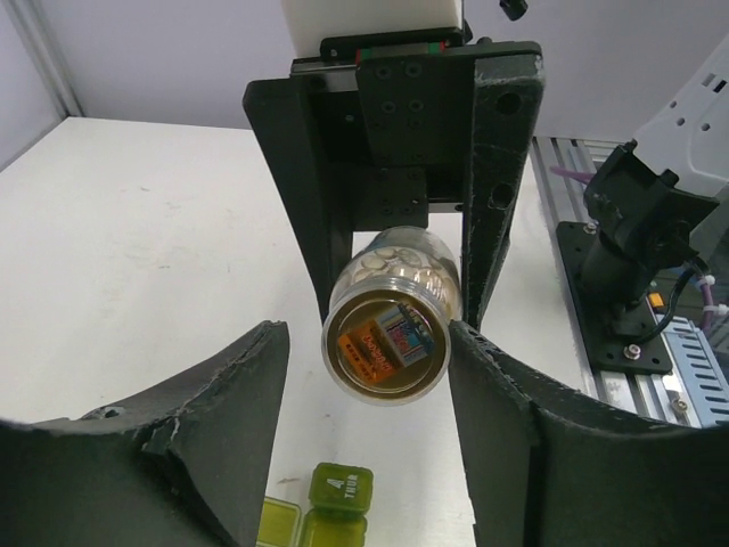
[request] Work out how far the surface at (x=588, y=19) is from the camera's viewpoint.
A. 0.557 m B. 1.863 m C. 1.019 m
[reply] A
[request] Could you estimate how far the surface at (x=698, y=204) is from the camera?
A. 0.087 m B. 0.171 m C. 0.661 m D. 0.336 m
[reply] D
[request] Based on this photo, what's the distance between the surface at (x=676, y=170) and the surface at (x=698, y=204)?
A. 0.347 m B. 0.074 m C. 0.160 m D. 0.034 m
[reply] D
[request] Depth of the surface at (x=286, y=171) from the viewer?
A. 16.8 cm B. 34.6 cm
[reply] A
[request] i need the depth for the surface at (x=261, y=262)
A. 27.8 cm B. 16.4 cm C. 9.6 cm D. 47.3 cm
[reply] D
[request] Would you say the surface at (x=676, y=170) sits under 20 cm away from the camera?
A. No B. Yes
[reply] A
